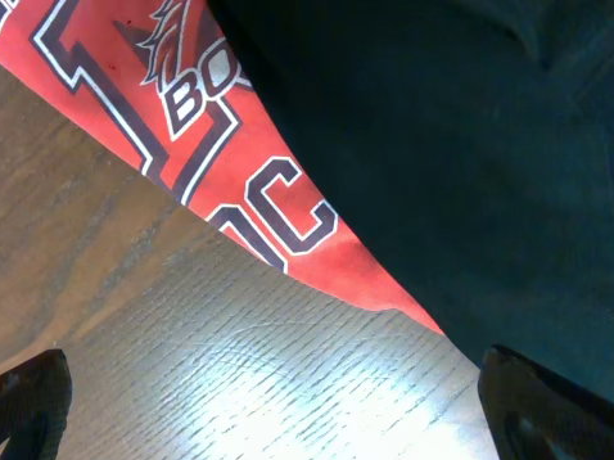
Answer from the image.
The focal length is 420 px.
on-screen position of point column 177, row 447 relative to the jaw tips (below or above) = below
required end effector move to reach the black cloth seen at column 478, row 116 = 9.7 centimetres right / 3.8 centimetres up / 13.0 centimetres forward
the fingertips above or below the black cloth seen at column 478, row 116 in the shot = below
